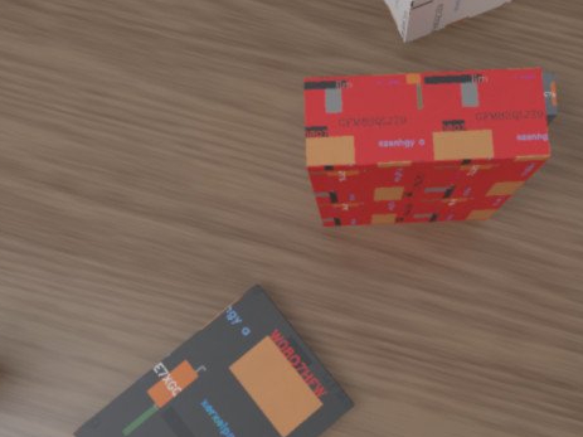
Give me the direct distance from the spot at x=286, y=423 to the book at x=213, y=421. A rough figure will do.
They're about 7 cm apart.
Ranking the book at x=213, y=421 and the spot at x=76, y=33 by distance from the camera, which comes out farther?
The spot at x=76, y=33.
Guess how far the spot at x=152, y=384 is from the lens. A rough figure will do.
Maybe 57 cm.
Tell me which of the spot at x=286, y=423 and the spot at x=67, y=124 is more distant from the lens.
The spot at x=67, y=124 lies farther out.
